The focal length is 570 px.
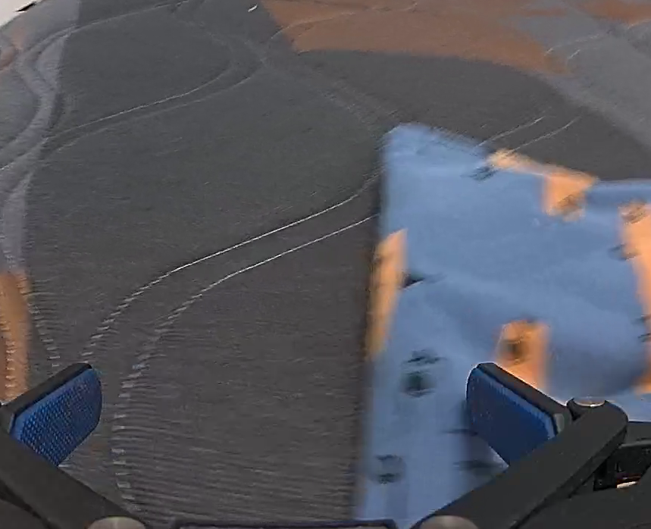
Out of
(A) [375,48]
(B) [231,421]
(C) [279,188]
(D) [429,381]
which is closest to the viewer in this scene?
(D) [429,381]

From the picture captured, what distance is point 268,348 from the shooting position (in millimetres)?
230

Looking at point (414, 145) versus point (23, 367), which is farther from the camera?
point (414, 145)

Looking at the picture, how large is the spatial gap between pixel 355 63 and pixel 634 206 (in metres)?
0.282

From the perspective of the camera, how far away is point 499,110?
390 mm

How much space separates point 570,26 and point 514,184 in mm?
423

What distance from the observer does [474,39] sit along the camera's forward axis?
49.8cm

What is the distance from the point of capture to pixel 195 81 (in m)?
0.423

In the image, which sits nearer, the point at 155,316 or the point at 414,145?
the point at 155,316

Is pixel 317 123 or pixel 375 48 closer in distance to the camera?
pixel 317 123

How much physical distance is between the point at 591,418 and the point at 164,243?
23.3 cm

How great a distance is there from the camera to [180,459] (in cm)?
19.1

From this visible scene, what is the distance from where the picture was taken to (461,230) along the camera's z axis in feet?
0.719

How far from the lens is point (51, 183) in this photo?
1.051ft

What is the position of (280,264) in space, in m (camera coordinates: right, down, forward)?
(-0.022, 0.000, 0.269)

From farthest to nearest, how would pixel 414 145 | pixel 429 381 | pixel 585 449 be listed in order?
pixel 414 145 → pixel 429 381 → pixel 585 449

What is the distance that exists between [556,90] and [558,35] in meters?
0.144

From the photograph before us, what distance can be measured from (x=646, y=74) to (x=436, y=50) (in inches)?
8.36

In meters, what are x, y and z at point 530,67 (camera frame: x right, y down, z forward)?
(0.182, -0.168, 0.451)

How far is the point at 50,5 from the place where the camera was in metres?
0.618

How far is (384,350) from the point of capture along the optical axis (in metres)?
0.190

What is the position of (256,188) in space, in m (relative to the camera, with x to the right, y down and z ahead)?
(-0.039, -0.043, 0.316)

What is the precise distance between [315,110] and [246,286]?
175 mm
